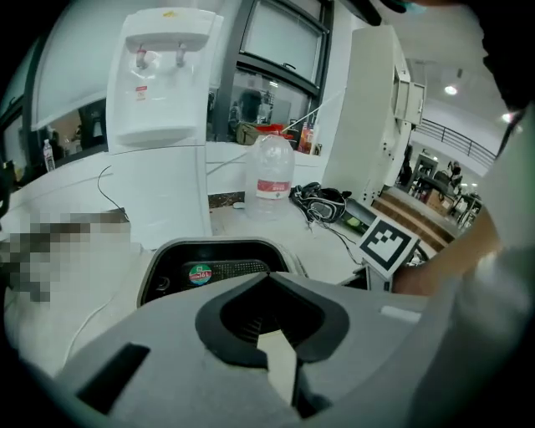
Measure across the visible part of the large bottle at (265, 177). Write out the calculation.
Real size ≈ 23.4 cm
Edge pixels: (246, 176), (292, 179)
Apparent size = √((292 − 246)² + (179 − 176)²) = 46 px
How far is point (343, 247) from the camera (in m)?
0.628
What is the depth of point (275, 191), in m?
0.630
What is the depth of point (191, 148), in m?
0.316
